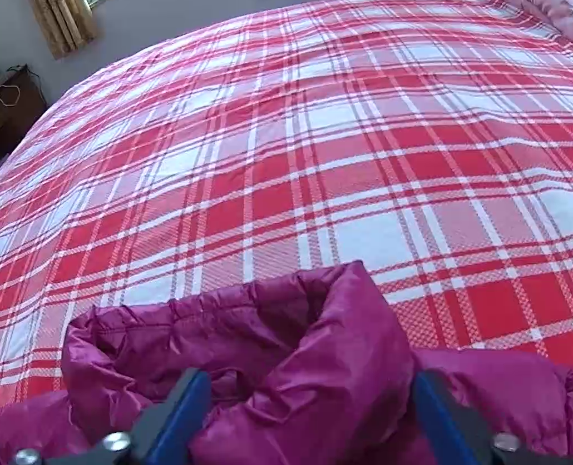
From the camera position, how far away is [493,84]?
1.048 ft

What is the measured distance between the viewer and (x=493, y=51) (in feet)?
1.293

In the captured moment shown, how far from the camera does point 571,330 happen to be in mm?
135

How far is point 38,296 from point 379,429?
31.4cm

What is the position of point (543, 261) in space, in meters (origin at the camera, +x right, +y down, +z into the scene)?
(0.159, 0.012, 0.168)

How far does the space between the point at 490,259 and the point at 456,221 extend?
35mm

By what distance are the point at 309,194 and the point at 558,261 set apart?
0.180 m

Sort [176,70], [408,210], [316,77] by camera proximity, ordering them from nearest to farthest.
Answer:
[408,210] → [316,77] → [176,70]

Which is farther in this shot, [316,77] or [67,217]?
[316,77]

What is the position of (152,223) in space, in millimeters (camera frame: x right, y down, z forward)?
(-113, -10, 273)

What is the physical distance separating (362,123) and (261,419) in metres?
0.270

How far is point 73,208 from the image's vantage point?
0.334 m

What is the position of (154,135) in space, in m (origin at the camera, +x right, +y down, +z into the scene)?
(-0.166, -0.127, 0.397)

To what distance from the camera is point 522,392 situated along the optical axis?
0.100 meters

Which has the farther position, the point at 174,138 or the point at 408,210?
the point at 174,138

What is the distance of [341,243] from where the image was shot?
211mm

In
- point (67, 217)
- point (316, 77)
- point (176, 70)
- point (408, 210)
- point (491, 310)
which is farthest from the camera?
point (176, 70)

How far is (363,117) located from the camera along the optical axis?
0.992ft

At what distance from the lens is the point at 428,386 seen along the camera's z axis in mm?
86

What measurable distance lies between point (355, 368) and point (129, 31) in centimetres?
205.7

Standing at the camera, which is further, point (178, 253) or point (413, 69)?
point (413, 69)

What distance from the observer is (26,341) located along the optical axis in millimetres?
226

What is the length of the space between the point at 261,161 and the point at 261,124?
7.2 centimetres
